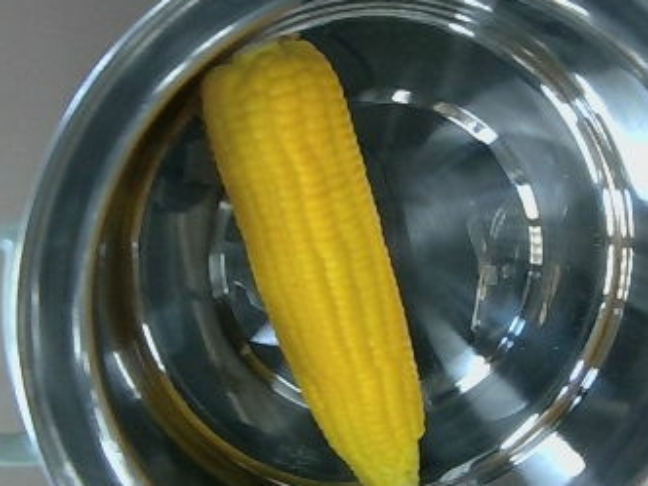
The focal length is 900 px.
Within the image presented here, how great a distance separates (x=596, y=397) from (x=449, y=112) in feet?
0.41

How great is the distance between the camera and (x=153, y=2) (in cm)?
37.1

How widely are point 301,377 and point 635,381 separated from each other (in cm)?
12.3

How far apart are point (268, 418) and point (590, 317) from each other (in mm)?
132

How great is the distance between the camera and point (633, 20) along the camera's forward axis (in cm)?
26.3

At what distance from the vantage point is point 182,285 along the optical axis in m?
0.34

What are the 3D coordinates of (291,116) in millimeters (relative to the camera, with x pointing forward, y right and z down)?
(289, -10, -41)

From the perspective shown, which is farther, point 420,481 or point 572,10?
point 420,481

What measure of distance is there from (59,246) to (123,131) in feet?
0.12

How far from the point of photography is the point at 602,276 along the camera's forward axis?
349mm

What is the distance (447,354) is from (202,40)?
0.18 metres

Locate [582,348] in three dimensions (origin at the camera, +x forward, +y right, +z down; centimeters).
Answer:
(35.5, 10.3, 4.2)

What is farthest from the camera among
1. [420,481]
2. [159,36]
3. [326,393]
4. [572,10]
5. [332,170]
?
[420,481]

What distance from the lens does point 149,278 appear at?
33.2 centimetres

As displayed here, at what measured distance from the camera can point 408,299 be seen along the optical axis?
367 mm

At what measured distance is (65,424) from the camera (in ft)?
0.88

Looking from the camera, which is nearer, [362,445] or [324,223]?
[324,223]

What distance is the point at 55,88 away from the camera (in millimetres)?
373

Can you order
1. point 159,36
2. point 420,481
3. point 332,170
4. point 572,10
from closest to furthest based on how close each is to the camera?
point 159,36 → point 572,10 → point 332,170 → point 420,481

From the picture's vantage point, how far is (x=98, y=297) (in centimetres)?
28.1

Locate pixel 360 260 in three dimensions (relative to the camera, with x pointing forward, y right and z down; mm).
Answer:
(305, 12, 6)

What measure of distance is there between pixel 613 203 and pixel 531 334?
0.07 meters

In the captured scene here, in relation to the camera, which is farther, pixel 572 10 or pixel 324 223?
pixel 324 223
